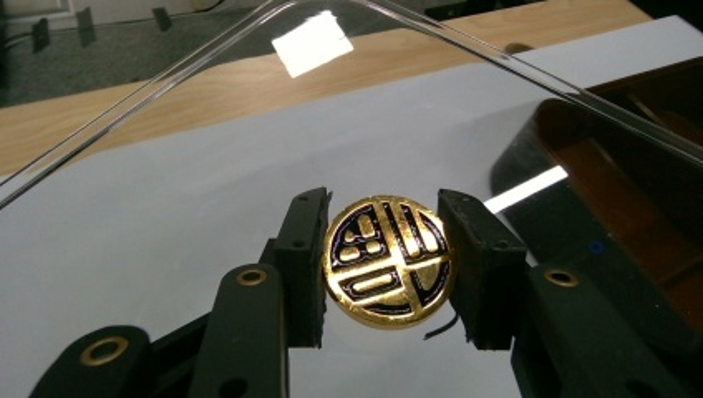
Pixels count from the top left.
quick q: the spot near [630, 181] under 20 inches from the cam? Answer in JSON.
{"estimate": true}

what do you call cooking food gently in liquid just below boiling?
simmering

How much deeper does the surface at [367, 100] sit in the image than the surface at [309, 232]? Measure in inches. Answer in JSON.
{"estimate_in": 9.3}

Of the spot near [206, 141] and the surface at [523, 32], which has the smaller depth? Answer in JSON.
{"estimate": "spot near [206, 141]"}

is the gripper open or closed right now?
closed around an object

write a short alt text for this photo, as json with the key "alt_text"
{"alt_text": "a black robot gripper holding a round gold and black disc above a white surface"}

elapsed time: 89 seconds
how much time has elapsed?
89 seconds have elapsed.

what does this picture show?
a black two-fingered gripper is holding a round, shiny gold disc with a dark pattern over a white surface, with a clear see-through panel and a dark brown object nearby.

